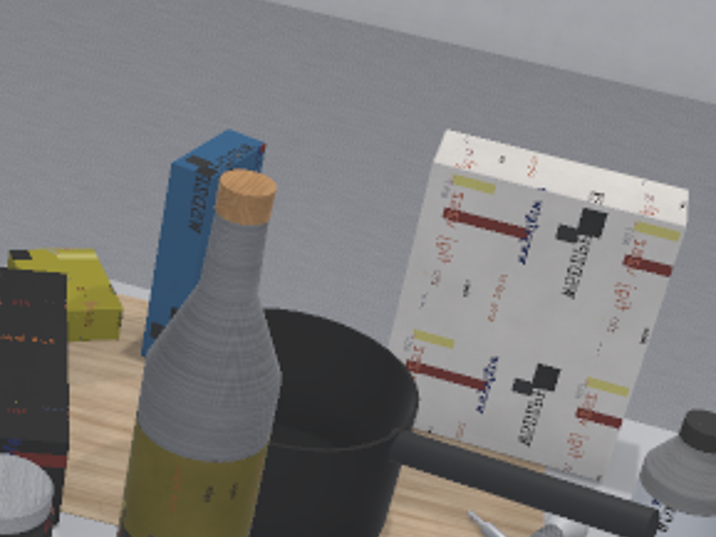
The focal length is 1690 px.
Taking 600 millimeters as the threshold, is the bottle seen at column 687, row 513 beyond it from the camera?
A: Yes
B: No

A

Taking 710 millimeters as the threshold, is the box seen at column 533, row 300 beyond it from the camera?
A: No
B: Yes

B

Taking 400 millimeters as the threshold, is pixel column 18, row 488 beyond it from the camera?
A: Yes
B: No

A

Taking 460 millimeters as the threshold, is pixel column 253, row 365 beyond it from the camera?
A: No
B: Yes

B

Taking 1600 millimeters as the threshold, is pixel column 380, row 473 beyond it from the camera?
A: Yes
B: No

B

